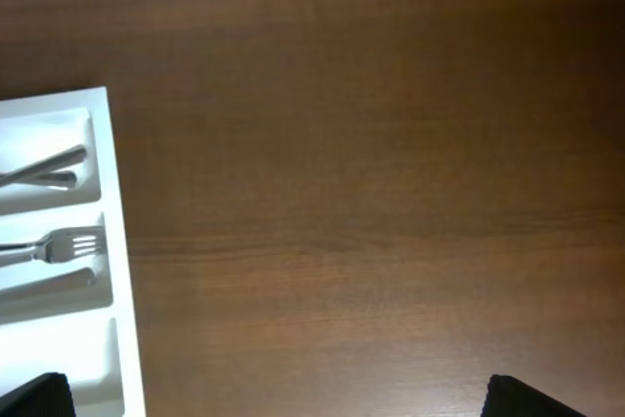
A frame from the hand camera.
1. How far should I advance the hand so its fingertips are level with the fork at (72, 243)?
33.0cm.
2. Measure the sideways offset of the fork at (72, 243) from the jaws.
21.2cm to the left.
